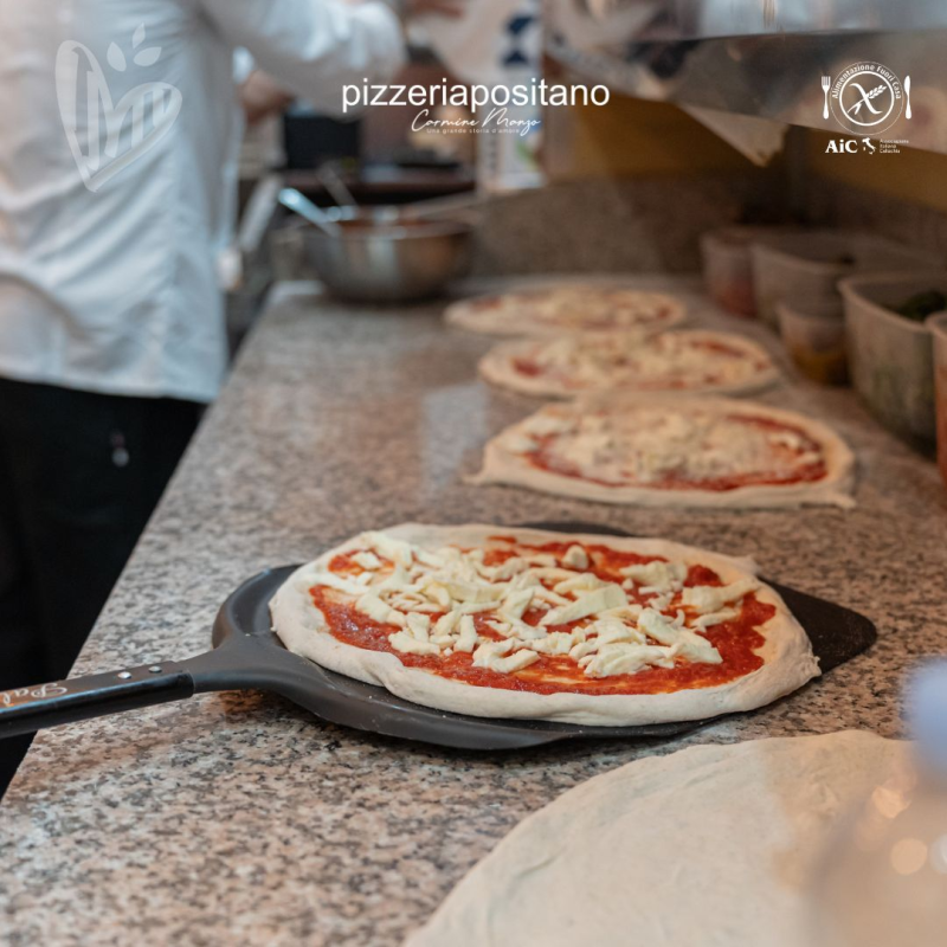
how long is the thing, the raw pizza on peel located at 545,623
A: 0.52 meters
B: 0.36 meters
B
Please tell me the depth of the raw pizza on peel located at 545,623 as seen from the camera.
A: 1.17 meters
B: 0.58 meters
A
